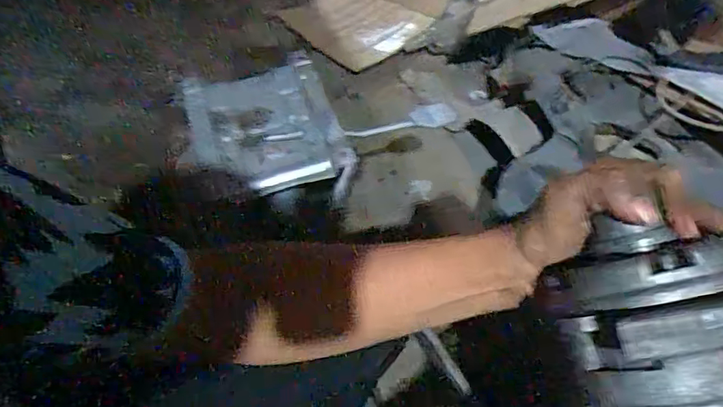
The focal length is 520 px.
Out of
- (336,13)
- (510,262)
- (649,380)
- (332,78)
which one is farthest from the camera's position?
(336,13)

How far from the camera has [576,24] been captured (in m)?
1.00

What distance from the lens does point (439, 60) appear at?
4.344 ft

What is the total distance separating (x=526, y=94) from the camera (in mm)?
1102

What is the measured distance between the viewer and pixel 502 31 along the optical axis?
1140 millimetres

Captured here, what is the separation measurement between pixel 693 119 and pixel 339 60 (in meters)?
0.84

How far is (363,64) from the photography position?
1336mm

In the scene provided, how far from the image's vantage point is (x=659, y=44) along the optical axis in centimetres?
86.2

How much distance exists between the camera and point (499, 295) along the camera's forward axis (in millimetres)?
350

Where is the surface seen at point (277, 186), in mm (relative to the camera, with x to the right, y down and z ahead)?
(-100, -21, 621)

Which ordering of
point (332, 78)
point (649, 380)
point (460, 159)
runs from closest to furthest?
1. point (649, 380)
2. point (460, 159)
3. point (332, 78)

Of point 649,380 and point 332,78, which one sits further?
point 332,78

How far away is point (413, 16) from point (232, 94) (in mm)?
906

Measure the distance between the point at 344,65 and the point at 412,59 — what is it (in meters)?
0.18

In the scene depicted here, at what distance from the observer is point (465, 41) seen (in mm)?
1244

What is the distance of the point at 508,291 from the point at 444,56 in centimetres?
106.2

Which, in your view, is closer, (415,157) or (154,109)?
(154,109)

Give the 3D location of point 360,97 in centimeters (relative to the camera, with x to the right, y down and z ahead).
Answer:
(-0.3, -26.1, 128.2)

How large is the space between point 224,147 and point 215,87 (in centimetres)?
10.5

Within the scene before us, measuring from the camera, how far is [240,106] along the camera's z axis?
0.69 m

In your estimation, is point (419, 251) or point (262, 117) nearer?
point (419, 251)

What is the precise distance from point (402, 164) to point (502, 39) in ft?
1.18

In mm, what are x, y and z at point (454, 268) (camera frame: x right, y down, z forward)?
(63, 44, 351)
